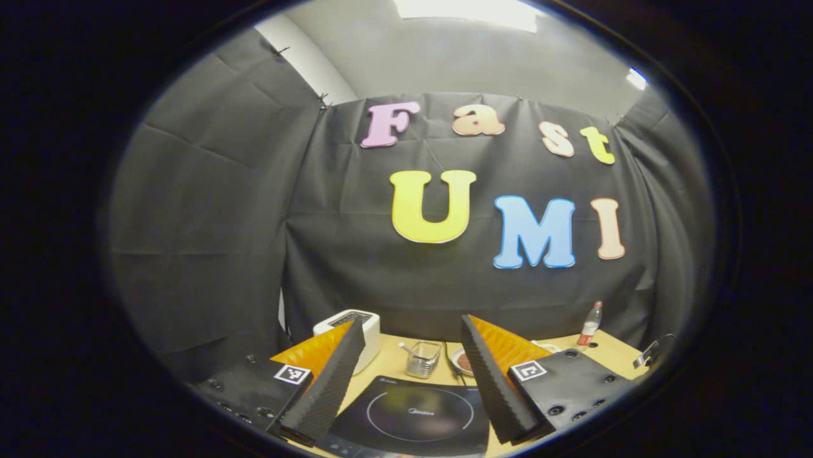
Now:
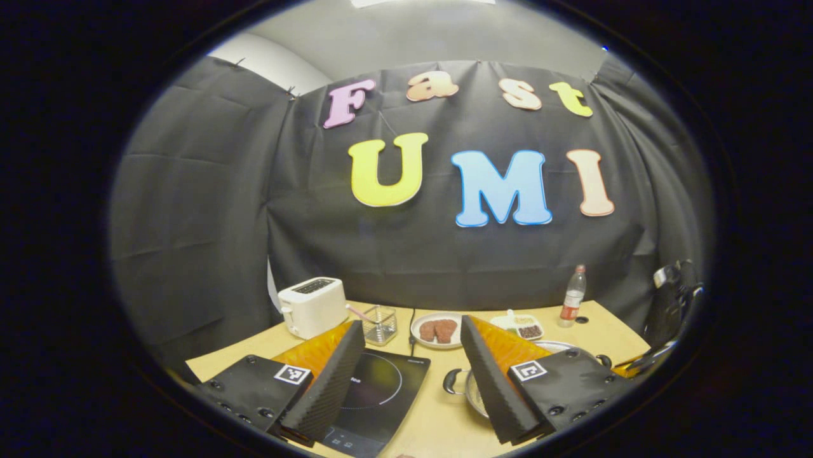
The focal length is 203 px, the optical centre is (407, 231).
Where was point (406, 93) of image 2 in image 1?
[451, 124]
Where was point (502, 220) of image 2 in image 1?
[534, 263]
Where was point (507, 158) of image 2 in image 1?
[544, 205]
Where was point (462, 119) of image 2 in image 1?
[505, 160]
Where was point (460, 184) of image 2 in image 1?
[501, 227]
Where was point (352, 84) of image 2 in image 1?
[394, 103]
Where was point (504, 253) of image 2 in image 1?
[533, 292]
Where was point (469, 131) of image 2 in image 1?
[511, 174]
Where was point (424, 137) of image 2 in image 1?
[472, 177]
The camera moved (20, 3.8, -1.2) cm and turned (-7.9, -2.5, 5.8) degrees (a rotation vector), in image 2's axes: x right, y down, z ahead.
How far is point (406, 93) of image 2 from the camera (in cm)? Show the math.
Match in image 1: (451, 124)
Lens distortion: too large to triangulate
Depth by eye ≈ 77.8 cm
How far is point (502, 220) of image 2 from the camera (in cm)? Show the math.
Match in image 1: (534, 263)
Lens distortion: too large to triangulate
Depth by eye ≈ 68.9 cm
